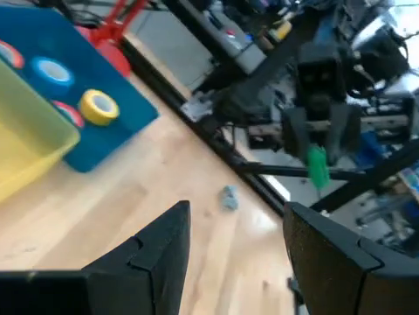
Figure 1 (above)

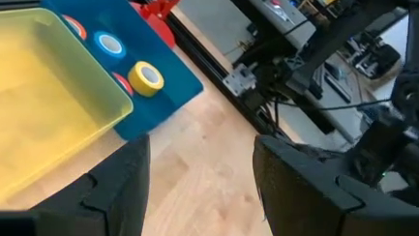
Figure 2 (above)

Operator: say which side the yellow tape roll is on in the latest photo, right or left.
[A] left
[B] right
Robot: A
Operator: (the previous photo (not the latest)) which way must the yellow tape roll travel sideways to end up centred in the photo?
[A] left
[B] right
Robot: B
